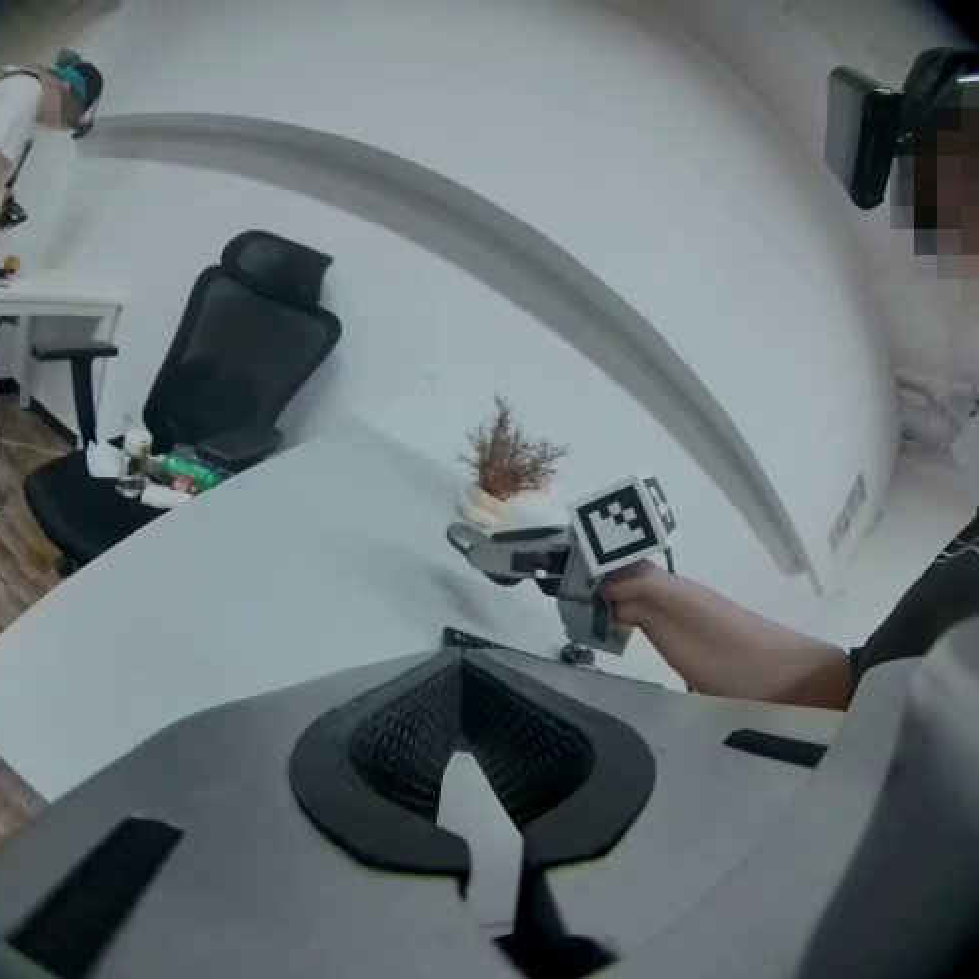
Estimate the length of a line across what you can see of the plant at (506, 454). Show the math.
Actual size ≈ 20.2 cm
Opposite edges: (475, 430), (545, 485)
Size in pixels = √((545 − 475)² + (485 − 430)²) = 89 px
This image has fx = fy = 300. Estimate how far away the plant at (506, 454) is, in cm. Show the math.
Depth = focal length × actual size / size in pixels = 300 × 20.2 / 89 = 68.1 cm
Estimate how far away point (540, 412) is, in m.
0.94
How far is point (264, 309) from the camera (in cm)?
68.3
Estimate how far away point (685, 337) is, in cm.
72.0
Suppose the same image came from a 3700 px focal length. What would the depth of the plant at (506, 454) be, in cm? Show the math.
Depth = focal length × actual size / size in pixels = 3700 × 20.2 / 89 = 839.8 cm
